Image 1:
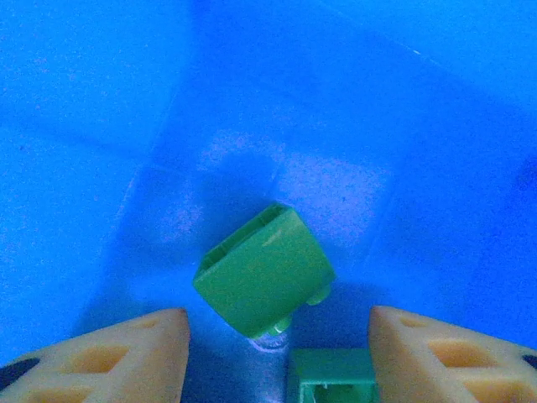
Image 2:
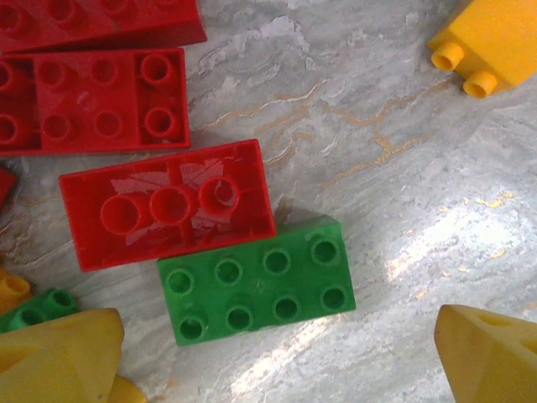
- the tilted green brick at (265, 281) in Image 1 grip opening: 3.2cm
